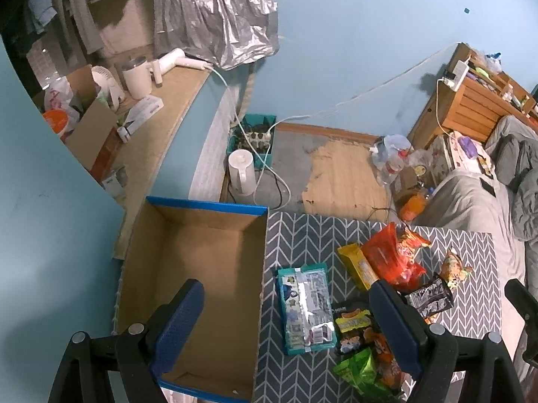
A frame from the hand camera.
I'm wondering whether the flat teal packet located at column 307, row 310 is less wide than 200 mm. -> yep
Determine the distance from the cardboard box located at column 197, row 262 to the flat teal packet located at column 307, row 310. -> 223 mm
